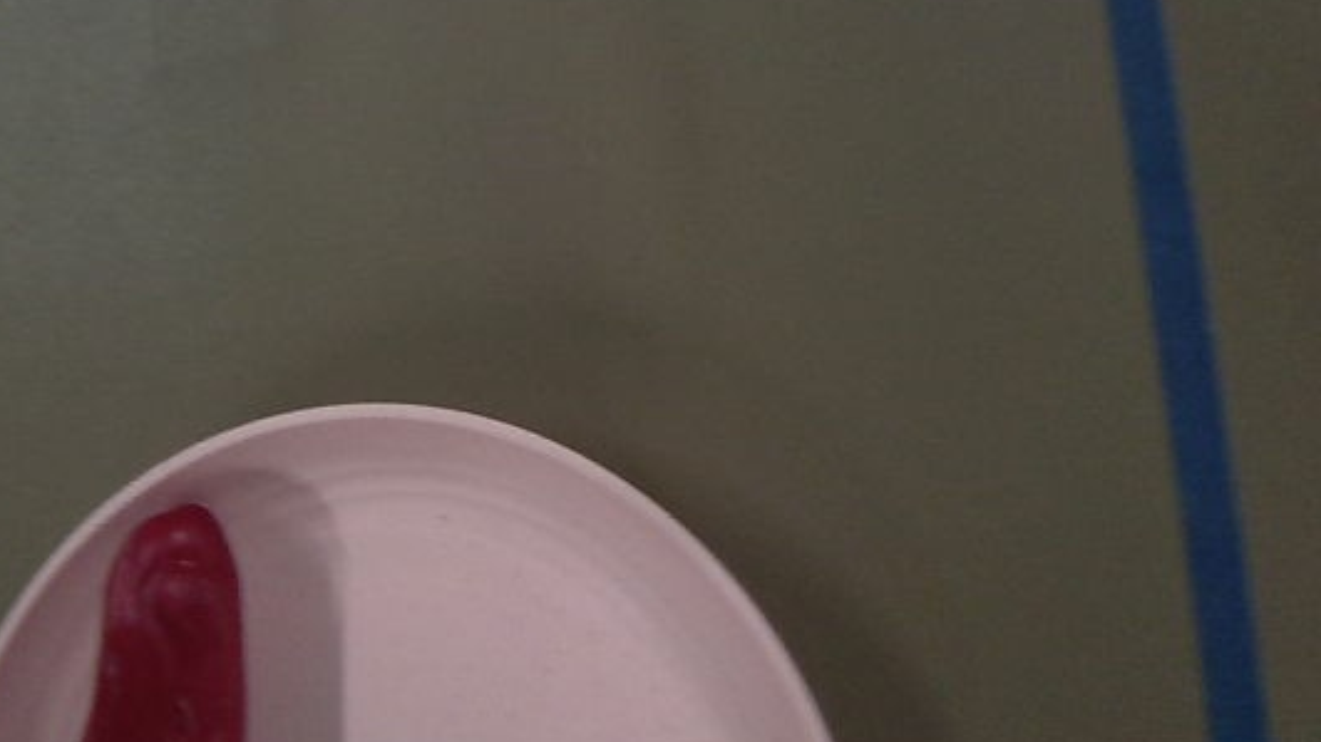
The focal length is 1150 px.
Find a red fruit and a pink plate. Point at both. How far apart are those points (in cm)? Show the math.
Red fruit: pixel (165, 735), depth: about 23.6 cm
Pink plate: pixel (490, 631), depth: about 24.9 cm
Gap across the image: about 6.9 cm
Depth gap = 24.9 - 23.6 = 1.3 cm
Total distance = sqrt(gap across the image^2 + depth gap^2) = sqrt(6.9^2 + 1.3^2) = 7.0 cm
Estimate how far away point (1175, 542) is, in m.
0.22
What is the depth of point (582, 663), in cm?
24.2
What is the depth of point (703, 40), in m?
0.26
